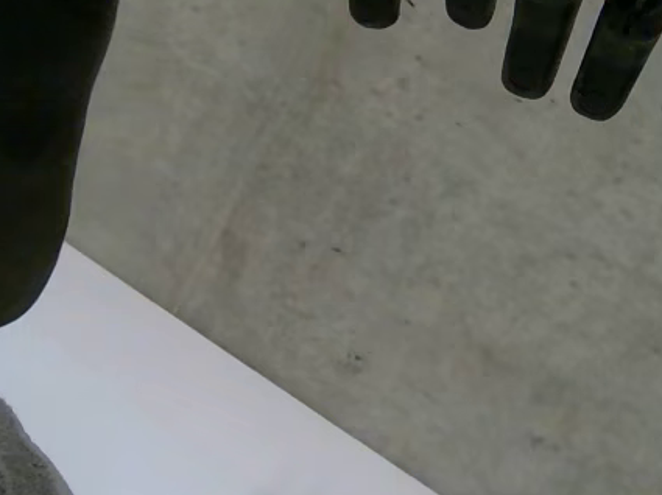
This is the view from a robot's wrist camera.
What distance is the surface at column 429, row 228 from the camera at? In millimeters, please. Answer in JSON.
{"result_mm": 625}
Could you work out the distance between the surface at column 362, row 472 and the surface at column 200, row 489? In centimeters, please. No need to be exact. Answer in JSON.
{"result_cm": 19}
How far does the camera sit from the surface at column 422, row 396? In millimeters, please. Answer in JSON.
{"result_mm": 642}
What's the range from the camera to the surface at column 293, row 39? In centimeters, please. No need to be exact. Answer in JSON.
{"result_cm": 65}
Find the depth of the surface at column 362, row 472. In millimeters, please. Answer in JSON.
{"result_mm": 605}
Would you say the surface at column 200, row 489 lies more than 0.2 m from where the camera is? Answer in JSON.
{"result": true}
